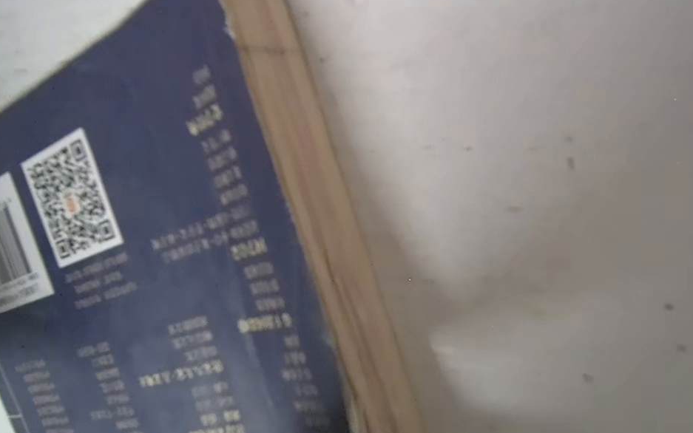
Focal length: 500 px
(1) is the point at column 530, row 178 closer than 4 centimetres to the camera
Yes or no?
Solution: no
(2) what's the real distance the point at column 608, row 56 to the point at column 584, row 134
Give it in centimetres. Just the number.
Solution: 1
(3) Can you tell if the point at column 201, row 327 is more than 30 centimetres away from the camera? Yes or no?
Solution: no
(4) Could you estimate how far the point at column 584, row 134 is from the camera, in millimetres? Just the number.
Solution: 75
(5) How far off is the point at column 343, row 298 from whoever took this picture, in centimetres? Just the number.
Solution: 9
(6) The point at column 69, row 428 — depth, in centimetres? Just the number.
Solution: 14
